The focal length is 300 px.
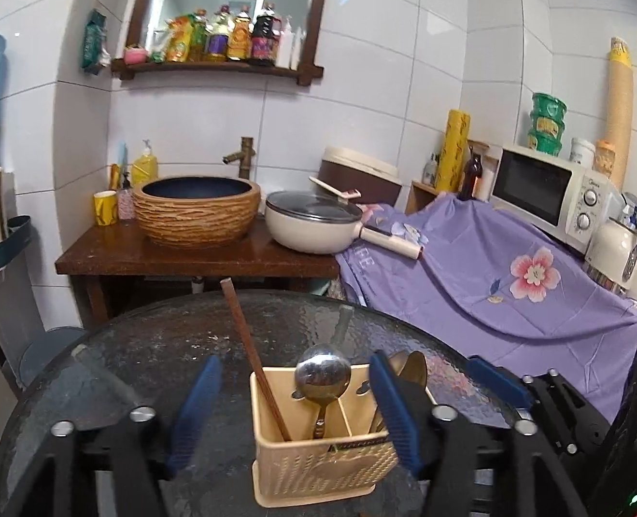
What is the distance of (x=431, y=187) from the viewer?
1.194 meters

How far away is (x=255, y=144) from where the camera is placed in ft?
3.421

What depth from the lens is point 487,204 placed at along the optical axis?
3.095 feet

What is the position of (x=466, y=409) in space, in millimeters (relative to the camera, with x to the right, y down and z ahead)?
(244, 235, 388)

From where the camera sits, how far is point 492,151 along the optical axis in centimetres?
99.4

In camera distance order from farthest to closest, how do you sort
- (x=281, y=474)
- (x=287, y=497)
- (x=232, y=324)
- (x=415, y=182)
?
1. (x=415, y=182)
2. (x=232, y=324)
3. (x=287, y=497)
4. (x=281, y=474)

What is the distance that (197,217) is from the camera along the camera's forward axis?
674mm

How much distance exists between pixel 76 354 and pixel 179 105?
91.4cm

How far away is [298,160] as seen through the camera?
1.120m

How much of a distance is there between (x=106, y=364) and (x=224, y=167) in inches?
34.16

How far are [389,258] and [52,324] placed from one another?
110.4 centimetres

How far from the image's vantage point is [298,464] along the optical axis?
17.7cm

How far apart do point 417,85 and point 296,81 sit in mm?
539

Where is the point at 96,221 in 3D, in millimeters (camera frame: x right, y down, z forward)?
(-770, -146, 820)

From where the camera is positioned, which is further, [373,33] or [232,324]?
[373,33]

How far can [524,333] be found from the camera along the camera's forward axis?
60.9 centimetres

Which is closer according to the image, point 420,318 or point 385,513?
point 385,513
